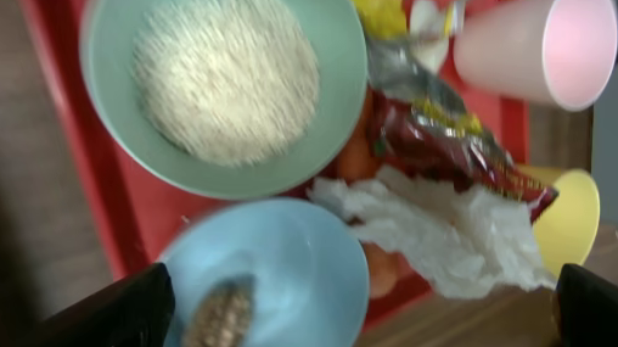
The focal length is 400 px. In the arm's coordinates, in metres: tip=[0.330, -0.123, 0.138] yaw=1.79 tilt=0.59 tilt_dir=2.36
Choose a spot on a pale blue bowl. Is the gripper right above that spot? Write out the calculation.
Pale blue bowl: pixel (275, 245)
Where the gripper would land: (256, 186)
Gap right in the picture ≈ 0.020 m
Gap up in the picture ≈ -0.048 m
Picture right, in the arm's axes = (cos(yaw), sin(yaw)) = (cos(1.79), sin(1.79)) = (-0.217, 0.976)
Picture up, in the arm's axes = (-sin(yaw), cos(yaw)) = (-0.976, -0.217)
Move = gap right × picture right + gap up × picture up = 0.020 × (-0.217, 0.976) + (-0.048) × (-0.976, -0.217) = (0.043, 0.030) m
Target = tip + move = (0.330, -0.123) + (0.043, 0.030) = (0.373, -0.093) m
Distance to move = √(0.043² + 0.030²) = 0.052 m
Lined up (within 0.02 m)? 0.052 ≥ 0.02, so no
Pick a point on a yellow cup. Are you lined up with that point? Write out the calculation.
Yellow cup: pixel (567, 223)
Where the gripper would land: (256, 186)
Gap right in the picture ≈ 0.215 m
Gap up in the picture ≈ -0.050 m
Picture right, in the arm's axes = (cos(yaw), sin(yaw)) = (cos(1.79), sin(1.79)) = (-0.217, 0.976)
Picture up, in the arm's axes = (-sin(yaw), cos(yaw)) = (-0.976, -0.217)
Move = gap right × picture right + gap up × picture up = 0.215 × (-0.217, 0.976) + (-0.050) × (-0.976, -0.217) = (0.002, 0.221) m
Target = tip + move = (0.330, -0.123) + (0.002, 0.221) = (0.332, 0.098) m
Distance to move = √(0.002² + 0.221²) = 0.221 m
Lined up (within 0.02 m)? 0.221 ≥ 0.02, so no
